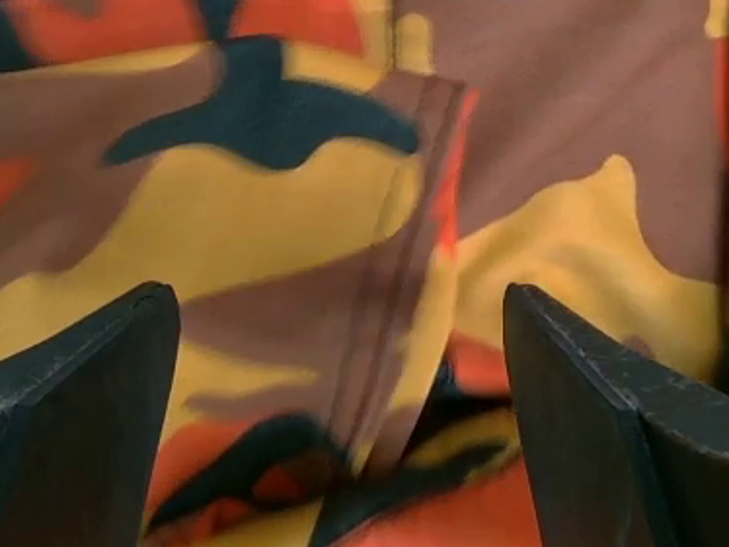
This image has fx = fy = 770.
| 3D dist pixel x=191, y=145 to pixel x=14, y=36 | 4.4 centimetres |
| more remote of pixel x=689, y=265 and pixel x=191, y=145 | pixel x=689, y=265 |
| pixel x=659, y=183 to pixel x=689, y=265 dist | 2.5 centimetres |
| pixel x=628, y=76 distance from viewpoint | 18.4 centimetres |
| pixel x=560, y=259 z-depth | 19.7 centimetres |
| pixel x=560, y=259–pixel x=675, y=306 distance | 3.9 centimetres |
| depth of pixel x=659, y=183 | 19.6 centimetres |
